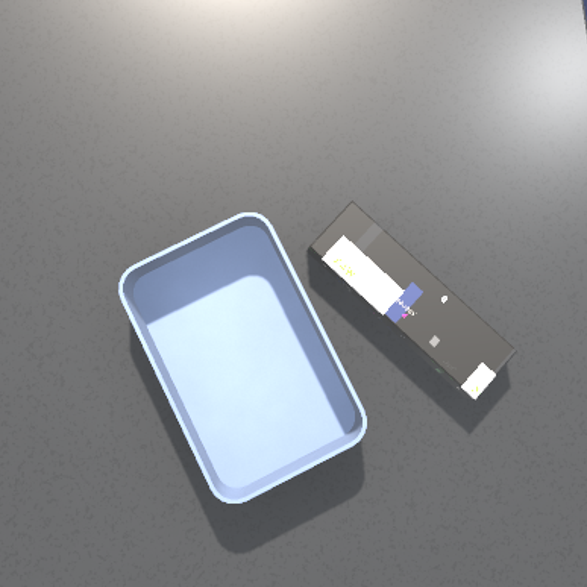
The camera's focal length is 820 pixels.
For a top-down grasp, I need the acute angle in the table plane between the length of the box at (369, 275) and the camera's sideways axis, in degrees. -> 43
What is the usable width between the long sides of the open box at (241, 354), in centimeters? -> 7.2
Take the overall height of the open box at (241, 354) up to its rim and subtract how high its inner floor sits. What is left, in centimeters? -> 3.0
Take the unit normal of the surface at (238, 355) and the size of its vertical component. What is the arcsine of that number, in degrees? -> 90
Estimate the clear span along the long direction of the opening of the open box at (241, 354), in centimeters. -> 11.3
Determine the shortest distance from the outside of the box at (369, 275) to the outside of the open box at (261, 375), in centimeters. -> 1.2
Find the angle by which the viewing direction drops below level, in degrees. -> 86
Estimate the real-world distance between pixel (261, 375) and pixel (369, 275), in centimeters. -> 7.2
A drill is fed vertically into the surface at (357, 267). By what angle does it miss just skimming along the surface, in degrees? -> 90
